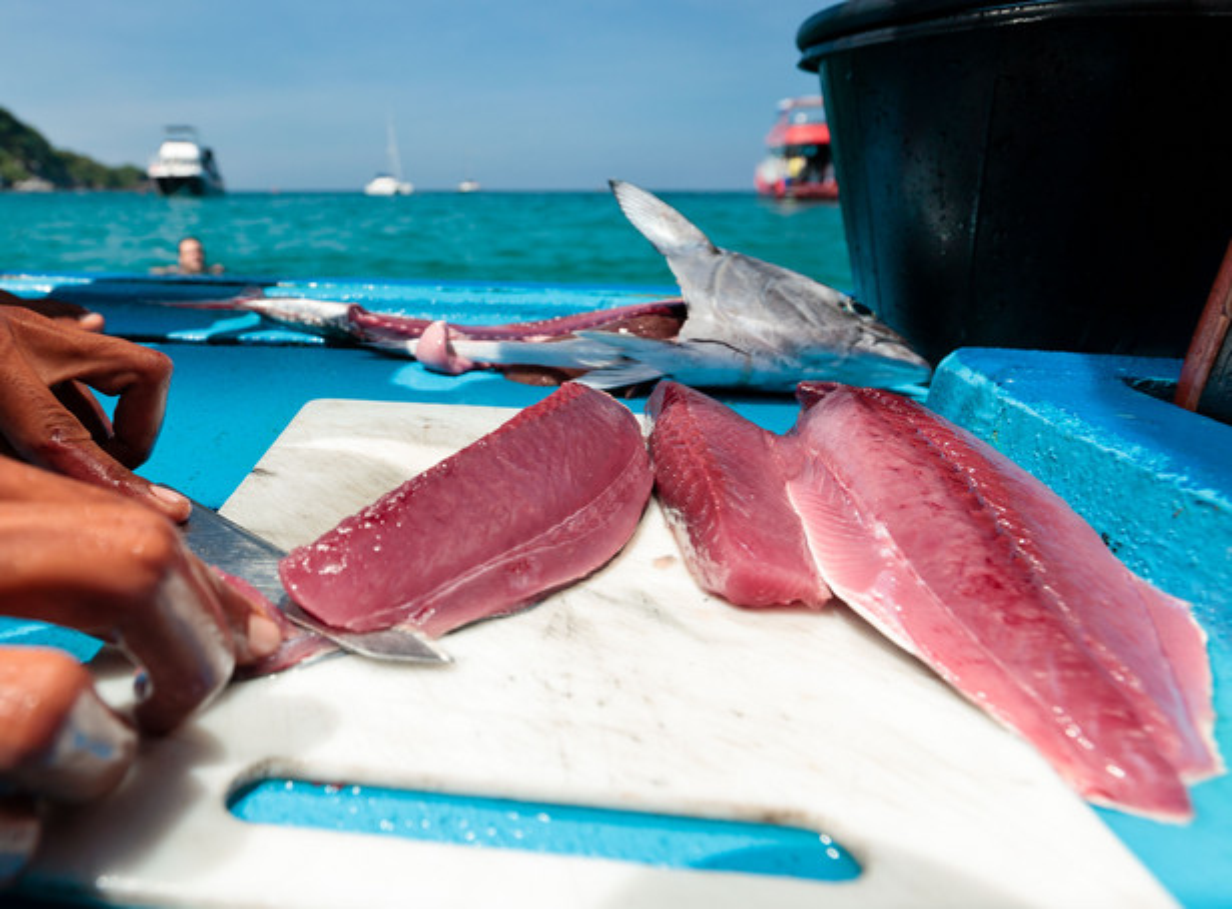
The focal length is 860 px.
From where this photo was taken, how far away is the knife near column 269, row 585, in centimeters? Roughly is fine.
33 centimeters
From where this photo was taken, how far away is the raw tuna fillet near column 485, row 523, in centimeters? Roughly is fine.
36 centimeters
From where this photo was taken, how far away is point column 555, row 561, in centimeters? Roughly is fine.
38 centimeters
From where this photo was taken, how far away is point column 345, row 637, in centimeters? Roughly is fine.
32 centimeters
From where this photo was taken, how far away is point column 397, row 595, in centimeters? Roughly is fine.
33 centimeters
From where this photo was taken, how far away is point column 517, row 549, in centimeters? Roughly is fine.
37 centimeters
